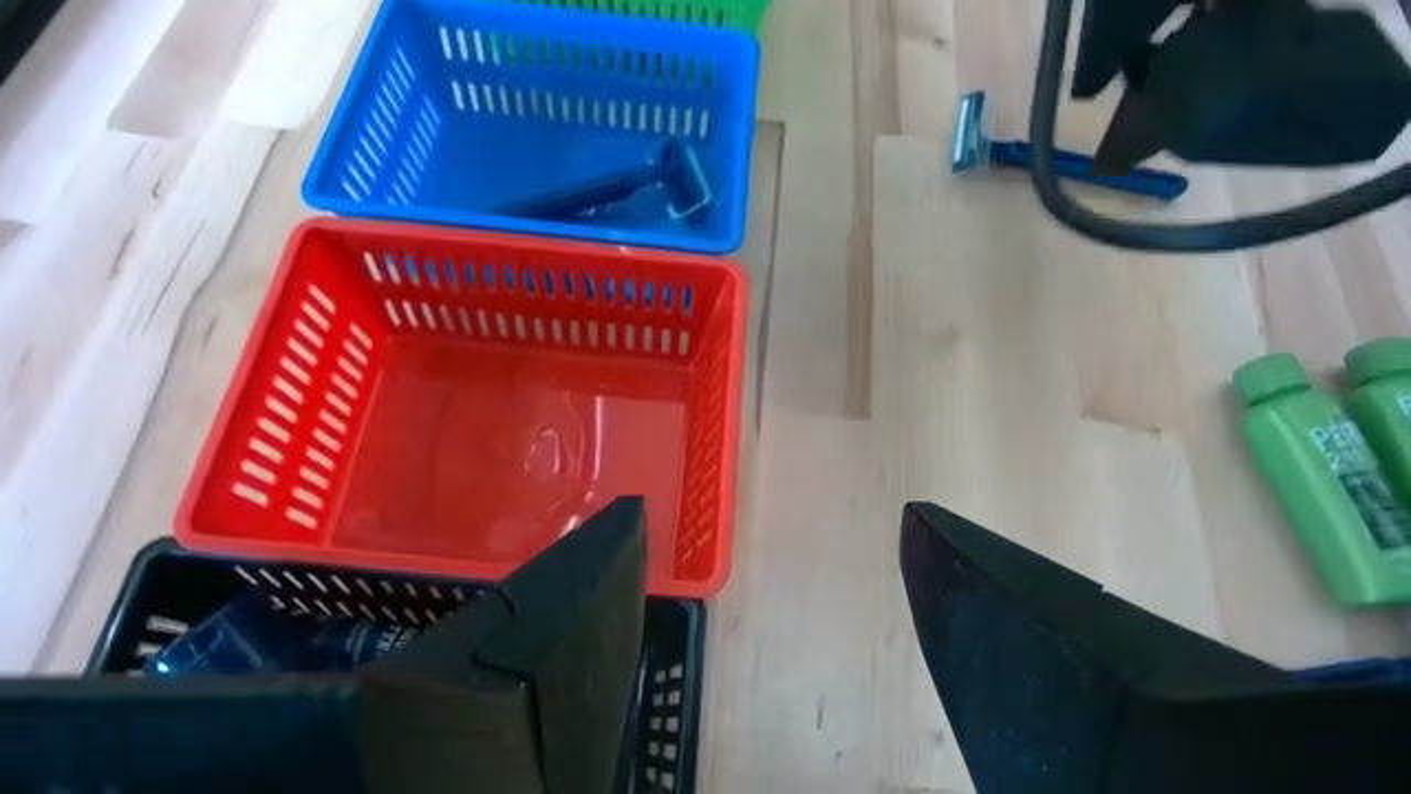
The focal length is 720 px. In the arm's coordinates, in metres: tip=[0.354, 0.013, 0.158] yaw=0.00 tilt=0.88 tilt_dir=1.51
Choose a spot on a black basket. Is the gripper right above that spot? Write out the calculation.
Black basket: at (151, 583)
Spot straight below the gripper: (710, 688)
Error right in the picture: about -0.155 m
Error up in the picture: about 0.015 m
Picture right, in the arm's axes = (cos(yaw), sin(yaw)) = (cos(0.00), sin(0.00)) = (1.000, 0.000)
Picture up, in the arm's axes = (-sin(yaw), cos(yaw)) = (0.000, 1.000)
Move = error right * picture right + error up * picture up = -0.155 * (1.000, 0.000) + 0.015 * (0.000, 1.000) = (-0.155, 0.015) m
Target = tip + move = (0.354, 0.013) + (-0.155, 0.015) = (0.199, 0.028) m
Distance to move = sqrt((-0.155)^2 + 0.015^2) = 0.156 m
Lined up (within 0.02 m)? 0.156 >= 0.02, so no
